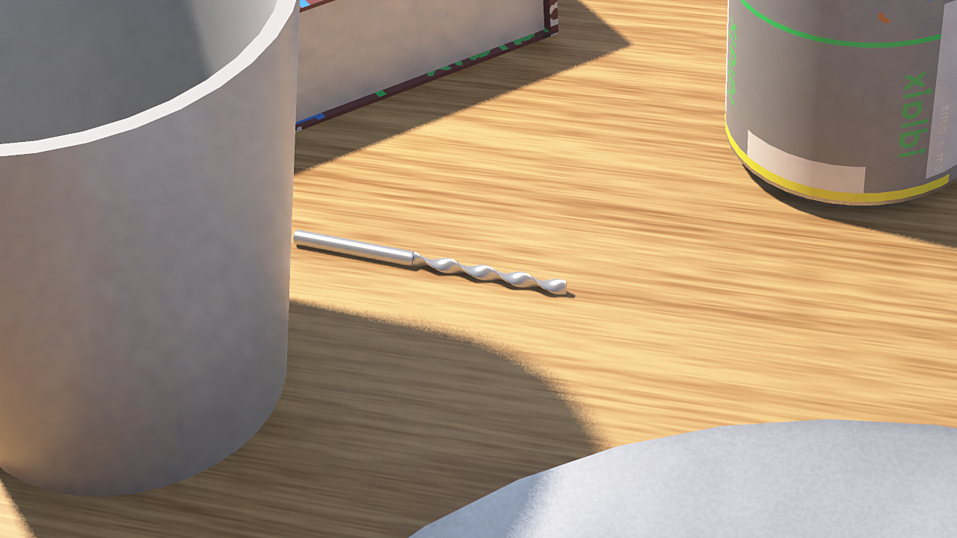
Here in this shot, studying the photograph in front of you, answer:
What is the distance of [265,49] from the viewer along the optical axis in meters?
0.299

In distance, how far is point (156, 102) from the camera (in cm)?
36.5

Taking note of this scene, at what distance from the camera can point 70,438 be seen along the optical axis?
333 millimetres

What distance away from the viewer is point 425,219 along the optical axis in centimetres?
39.9

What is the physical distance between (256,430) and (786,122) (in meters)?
0.119

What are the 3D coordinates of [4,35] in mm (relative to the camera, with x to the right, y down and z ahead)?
(-86, -42, 355)

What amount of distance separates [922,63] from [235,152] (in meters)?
0.138

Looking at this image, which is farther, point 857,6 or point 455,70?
point 455,70

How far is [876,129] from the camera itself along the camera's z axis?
1.232ft

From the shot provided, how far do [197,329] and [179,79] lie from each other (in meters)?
0.060

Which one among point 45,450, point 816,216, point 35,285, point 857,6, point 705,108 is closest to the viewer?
point 35,285

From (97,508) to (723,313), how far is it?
121 mm

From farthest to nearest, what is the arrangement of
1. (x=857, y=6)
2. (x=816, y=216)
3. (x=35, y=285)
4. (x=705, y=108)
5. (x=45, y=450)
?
(x=705, y=108) > (x=816, y=216) > (x=857, y=6) > (x=45, y=450) > (x=35, y=285)

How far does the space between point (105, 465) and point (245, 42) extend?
78 millimetres

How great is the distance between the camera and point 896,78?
14.49 inches

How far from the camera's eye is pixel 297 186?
410 mm

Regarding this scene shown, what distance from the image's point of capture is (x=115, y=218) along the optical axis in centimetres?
29.5

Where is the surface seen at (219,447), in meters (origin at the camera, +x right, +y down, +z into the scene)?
(-0.046, 0.032, 0.347)

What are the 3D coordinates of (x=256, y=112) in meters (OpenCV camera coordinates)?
(-0.034, -0.024, 0.304)

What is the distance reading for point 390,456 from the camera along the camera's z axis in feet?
1.143

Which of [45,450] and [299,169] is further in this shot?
[299,169]
